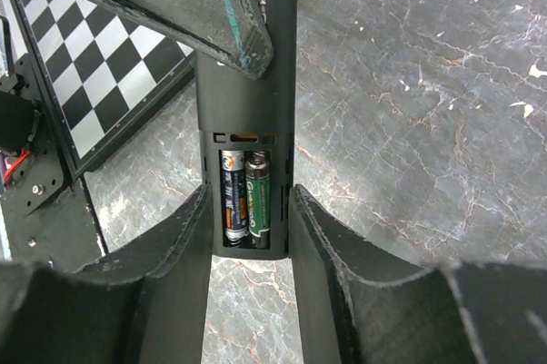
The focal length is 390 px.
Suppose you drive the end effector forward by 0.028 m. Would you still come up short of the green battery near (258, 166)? no
